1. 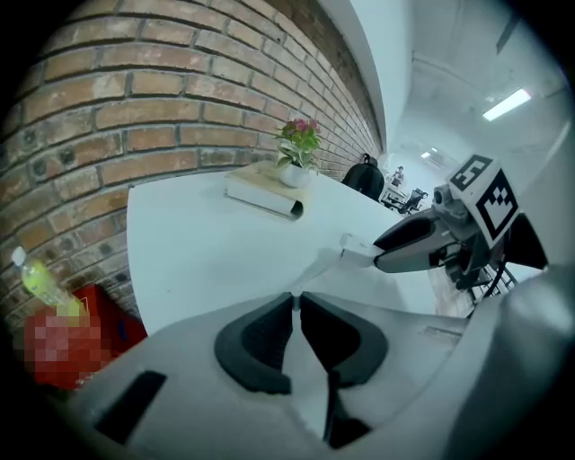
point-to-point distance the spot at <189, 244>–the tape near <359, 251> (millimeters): 215
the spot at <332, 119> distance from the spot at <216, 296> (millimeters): 891
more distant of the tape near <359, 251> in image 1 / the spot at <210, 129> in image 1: spot at <210, 129> in image 1
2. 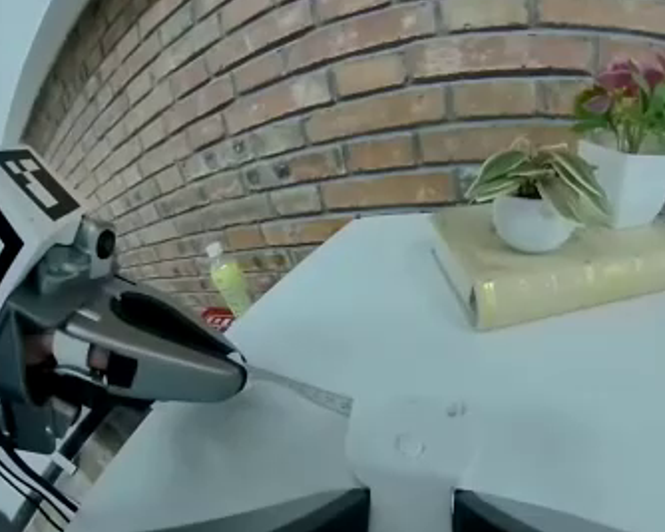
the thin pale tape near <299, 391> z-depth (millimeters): 202
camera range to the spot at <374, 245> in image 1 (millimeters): 187
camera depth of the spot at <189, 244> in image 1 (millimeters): 142
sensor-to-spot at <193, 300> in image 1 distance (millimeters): 98
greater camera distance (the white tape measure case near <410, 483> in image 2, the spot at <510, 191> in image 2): spot at <510, 191> in image 2
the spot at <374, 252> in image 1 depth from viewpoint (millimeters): 166
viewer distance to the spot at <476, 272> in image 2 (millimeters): 190
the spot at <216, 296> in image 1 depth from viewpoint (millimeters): 110
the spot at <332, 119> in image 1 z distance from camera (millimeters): 621
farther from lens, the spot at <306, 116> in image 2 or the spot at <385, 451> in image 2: spot at <306, 116> in image 2
